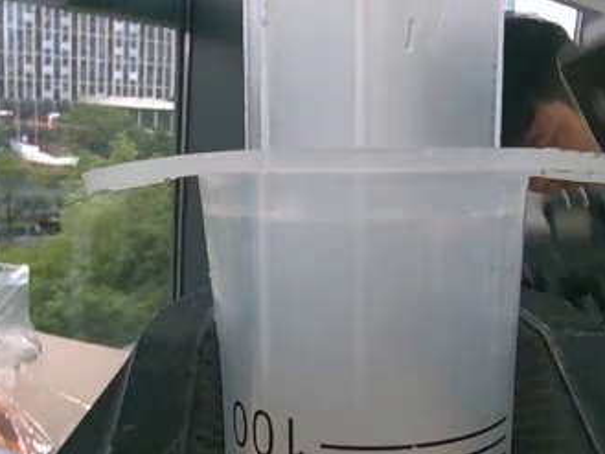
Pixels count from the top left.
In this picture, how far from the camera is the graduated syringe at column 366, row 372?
Around 7.1 cm.
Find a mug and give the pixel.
I can't answer that: there isn't a mug in the photo.
